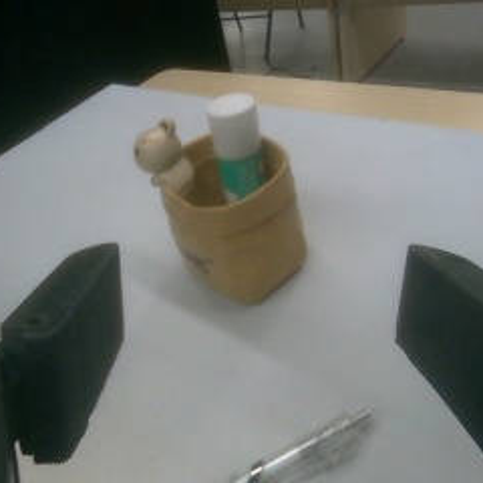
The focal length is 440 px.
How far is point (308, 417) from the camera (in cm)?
20.7
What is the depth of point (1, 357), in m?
0.066
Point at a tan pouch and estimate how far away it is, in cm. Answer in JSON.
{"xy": [240, 238], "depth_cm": 22.8}
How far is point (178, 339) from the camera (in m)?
0.260
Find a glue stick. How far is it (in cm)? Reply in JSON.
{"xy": [232, 111], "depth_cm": 22.0}
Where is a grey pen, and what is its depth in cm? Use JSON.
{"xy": [323, 447], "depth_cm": 19.0}
